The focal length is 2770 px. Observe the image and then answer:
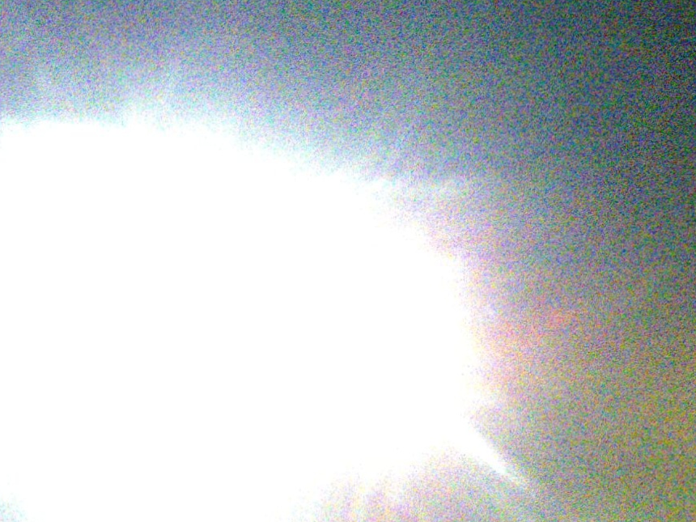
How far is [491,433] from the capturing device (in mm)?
27845

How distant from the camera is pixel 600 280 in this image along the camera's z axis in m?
61.3

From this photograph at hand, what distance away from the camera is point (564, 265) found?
204 feet

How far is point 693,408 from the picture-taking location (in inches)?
1061

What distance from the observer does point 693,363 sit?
30.7m

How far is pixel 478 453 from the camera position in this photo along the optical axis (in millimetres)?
27459

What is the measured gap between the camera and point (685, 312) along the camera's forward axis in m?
37.8

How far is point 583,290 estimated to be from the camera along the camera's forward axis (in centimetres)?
6131
